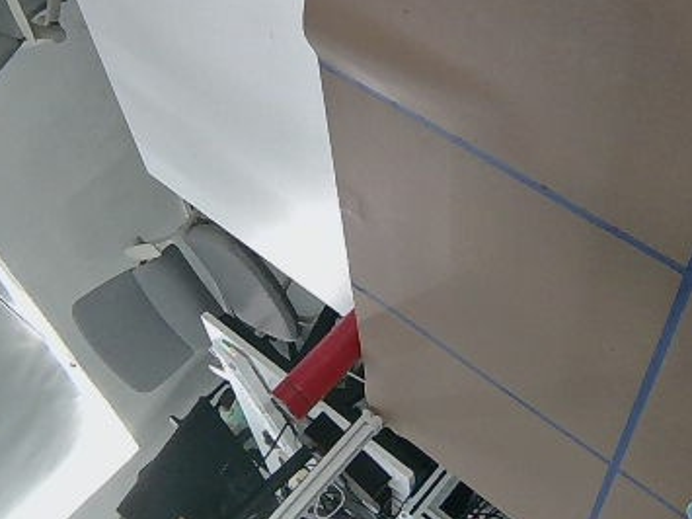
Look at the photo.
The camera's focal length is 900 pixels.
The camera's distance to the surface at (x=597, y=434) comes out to 99.6 cm.
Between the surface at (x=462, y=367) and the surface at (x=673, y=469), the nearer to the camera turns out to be the surface at (x=673, y=469).
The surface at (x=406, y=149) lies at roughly 86.5 cm from the camera.
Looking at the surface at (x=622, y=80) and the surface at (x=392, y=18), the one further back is the surface at (x=392, y=18).
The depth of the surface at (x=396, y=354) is 126.1 cm.
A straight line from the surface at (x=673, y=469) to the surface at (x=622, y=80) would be 49.4 cm long.
